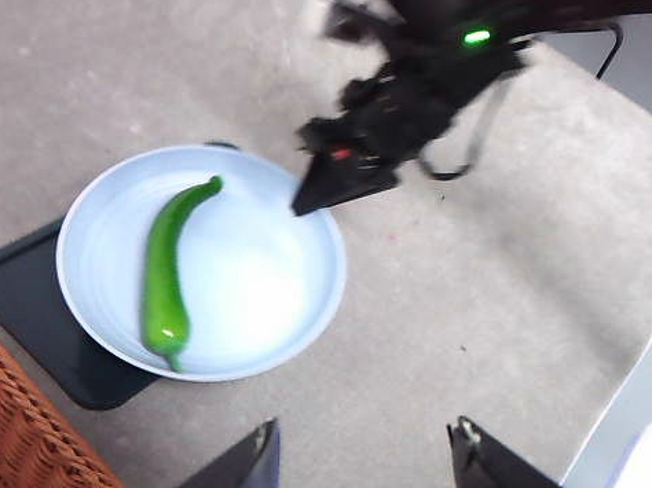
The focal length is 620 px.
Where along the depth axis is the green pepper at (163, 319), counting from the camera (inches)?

around 18.2 in

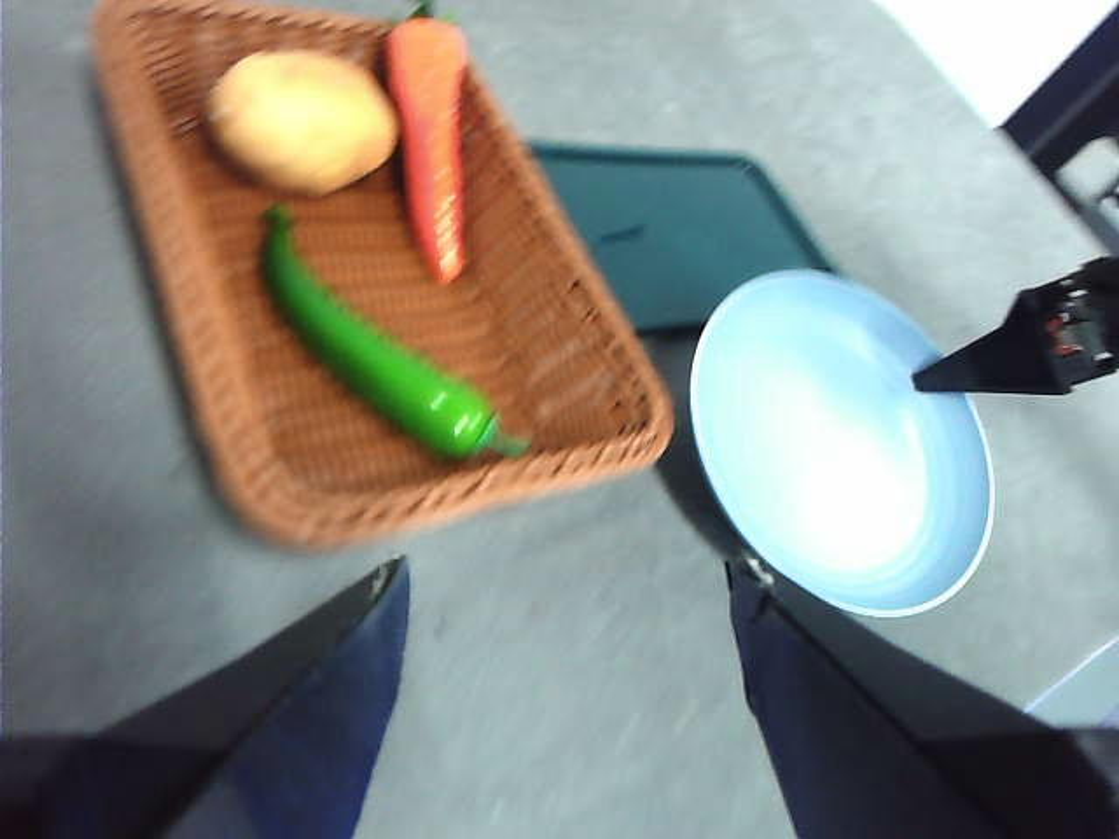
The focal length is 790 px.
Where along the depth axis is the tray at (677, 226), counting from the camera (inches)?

around 22.2 in

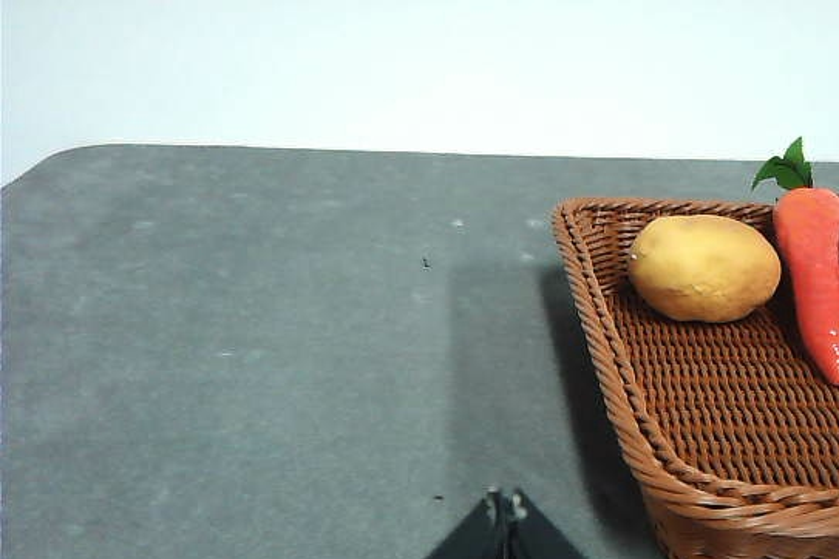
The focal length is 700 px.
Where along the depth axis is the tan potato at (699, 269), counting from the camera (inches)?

around 15.2 in

